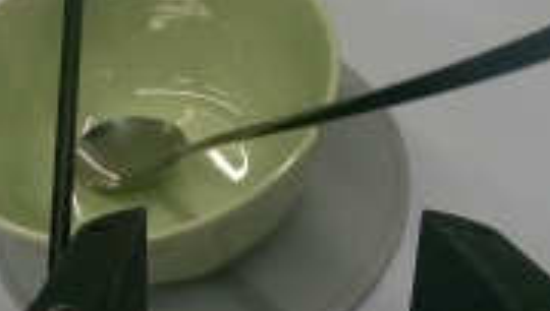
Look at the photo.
Judging by eye, the bowl near column 142, row 96 is 0.254 m from the camera.
The Euclidean distance from the bowl near column 142, row 96 to the point at column 374, row 44 measures 0.107 m.
Depth comparison of the point at column 249, row 172 and the point at column 374, row 44: the farther is the point at column 374, row 44.
From the viewpoint of this photo, the point at column 386, row 160 is 0.255 m away.
